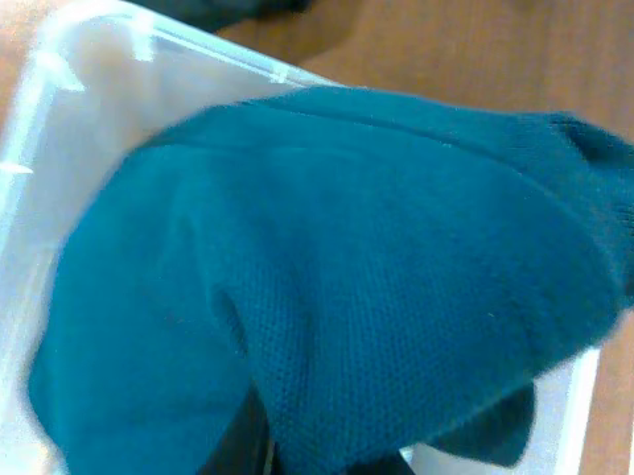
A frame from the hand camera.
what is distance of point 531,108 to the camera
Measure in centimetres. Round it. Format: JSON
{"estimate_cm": 40}

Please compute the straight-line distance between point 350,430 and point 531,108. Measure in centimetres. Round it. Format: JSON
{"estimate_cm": 41}

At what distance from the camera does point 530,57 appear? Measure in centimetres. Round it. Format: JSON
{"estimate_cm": 40}

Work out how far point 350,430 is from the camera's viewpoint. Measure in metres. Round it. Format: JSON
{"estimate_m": 0.07}

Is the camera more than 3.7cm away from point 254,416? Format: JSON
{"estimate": true}

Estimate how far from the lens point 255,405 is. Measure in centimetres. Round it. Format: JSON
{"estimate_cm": 7}

